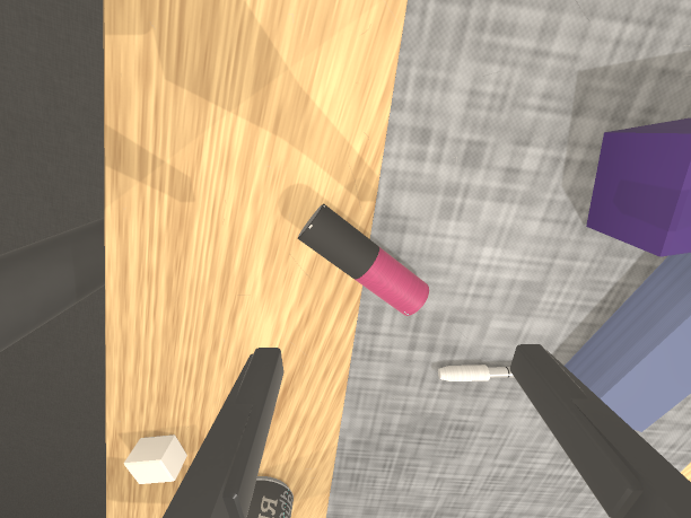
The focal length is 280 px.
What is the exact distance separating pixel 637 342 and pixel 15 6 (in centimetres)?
140.8

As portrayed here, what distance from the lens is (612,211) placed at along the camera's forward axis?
0.126m

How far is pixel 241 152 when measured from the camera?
13.1 centimetres

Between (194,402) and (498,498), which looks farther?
(498,498)

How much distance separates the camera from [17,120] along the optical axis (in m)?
0.872

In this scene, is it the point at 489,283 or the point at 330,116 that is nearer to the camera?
the point at 330,116

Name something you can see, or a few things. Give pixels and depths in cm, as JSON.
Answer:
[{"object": "block", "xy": [656, 186], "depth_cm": 10.6}, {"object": "battery", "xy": [364, 261], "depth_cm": 13.1}, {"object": "plug", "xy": [472, 372], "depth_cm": 17.8}]

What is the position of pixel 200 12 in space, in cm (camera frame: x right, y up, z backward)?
(-5.7, 9.7, -10.9)

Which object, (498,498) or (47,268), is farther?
(47,268)

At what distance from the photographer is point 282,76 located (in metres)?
0.118

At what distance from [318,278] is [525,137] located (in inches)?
4.84

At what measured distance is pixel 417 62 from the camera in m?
0.115

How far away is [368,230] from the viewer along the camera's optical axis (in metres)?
0.147

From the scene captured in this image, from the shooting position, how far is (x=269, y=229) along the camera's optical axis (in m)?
0.147

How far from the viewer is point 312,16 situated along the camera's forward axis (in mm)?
109

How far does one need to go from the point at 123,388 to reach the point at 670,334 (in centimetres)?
32.8

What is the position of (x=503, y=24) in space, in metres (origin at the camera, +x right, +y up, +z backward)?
(0.062, 0.094, -0.109)

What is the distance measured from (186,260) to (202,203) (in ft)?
0.115
